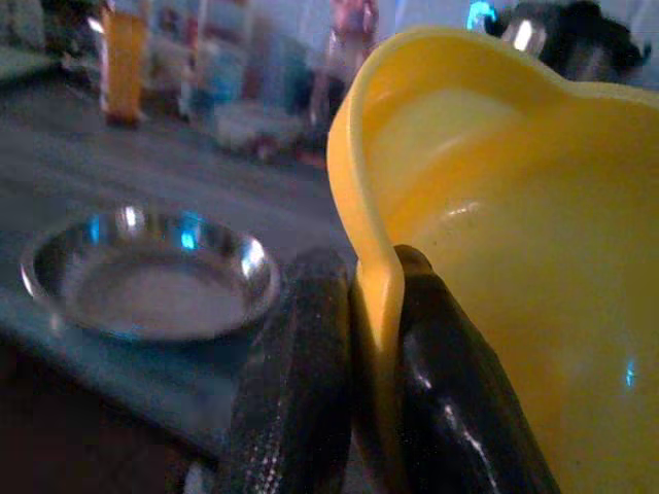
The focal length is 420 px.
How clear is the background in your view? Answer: The background is blurry and rather dim, so the items there are hard to make out.
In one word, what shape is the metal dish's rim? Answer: Round
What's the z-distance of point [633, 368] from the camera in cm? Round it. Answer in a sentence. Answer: Its depth is about 13 cm.
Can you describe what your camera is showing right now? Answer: My black gripper fingers are pinching the rim of a yellow plastic container with a wavy edge. To the left, a shallow shiny metal dish sits on a dark countertop. Behind it are various blurry items, including an orange one, and a dark object is at the top right.
